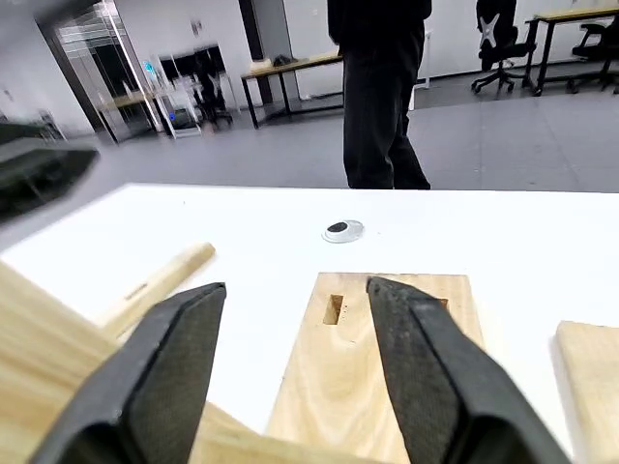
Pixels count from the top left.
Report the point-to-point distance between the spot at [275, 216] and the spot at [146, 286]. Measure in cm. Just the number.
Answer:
21.8
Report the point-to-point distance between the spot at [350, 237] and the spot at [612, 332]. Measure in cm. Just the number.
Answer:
26.3
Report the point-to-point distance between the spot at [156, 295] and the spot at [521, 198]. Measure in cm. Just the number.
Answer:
49.9
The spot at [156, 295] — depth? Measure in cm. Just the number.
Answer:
36.9
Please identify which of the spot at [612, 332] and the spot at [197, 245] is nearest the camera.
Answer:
spot at [612, 332]
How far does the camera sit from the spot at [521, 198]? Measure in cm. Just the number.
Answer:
40.1
